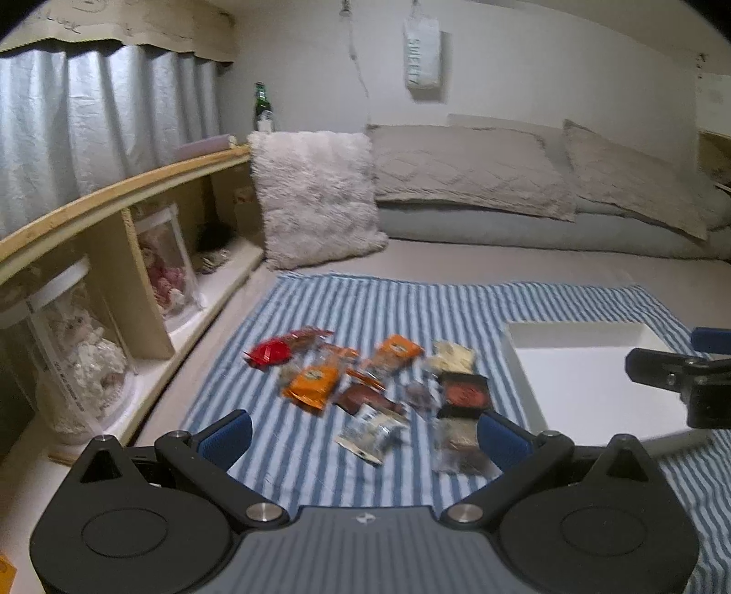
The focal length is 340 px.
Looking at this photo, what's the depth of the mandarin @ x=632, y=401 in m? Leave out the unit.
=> not in frame
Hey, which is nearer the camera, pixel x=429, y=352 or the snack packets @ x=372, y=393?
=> snack packets @ x=372, y=393
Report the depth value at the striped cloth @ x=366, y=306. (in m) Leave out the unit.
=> 0.679
